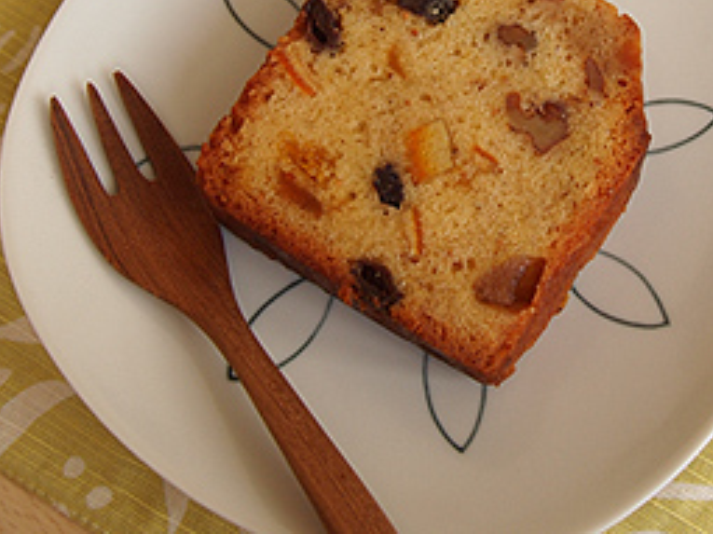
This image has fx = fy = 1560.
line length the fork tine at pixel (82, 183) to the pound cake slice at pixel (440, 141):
2.8 inches
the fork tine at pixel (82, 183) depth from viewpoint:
12.2 inches
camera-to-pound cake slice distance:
12.3 inches
